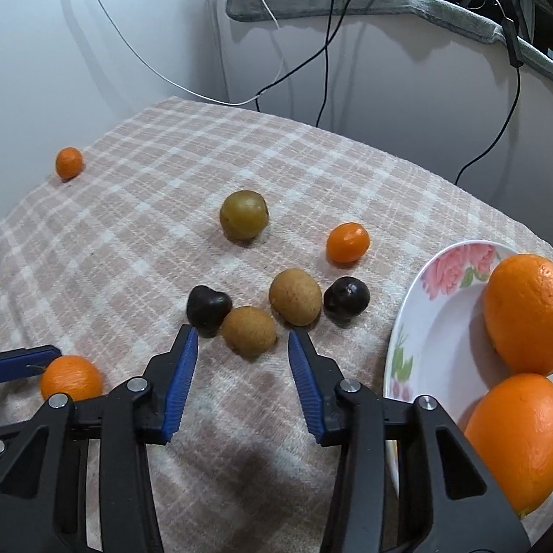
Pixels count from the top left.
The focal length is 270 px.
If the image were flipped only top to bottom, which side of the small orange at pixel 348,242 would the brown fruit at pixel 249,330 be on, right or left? left
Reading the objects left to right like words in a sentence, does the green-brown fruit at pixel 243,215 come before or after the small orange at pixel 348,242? before
